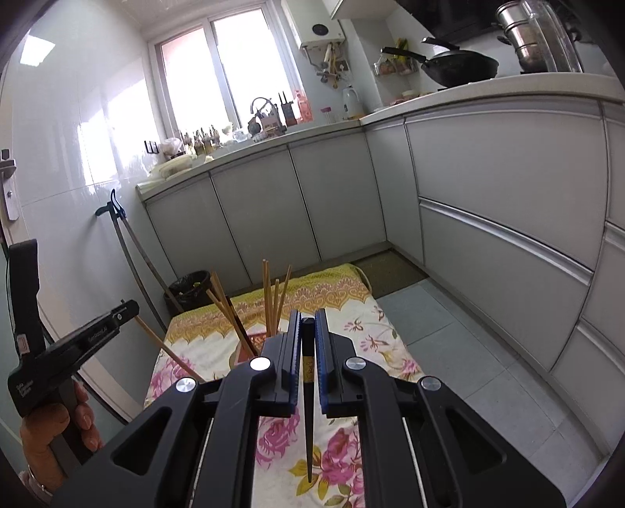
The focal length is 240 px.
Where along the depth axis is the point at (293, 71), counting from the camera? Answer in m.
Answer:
1.397m
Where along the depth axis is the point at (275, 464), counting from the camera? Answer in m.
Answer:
0.258m
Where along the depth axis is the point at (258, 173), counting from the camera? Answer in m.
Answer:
1.089m
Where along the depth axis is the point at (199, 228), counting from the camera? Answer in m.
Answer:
1.132m
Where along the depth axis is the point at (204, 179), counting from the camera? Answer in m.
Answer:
1.050m
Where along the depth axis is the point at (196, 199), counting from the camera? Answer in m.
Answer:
1.075m
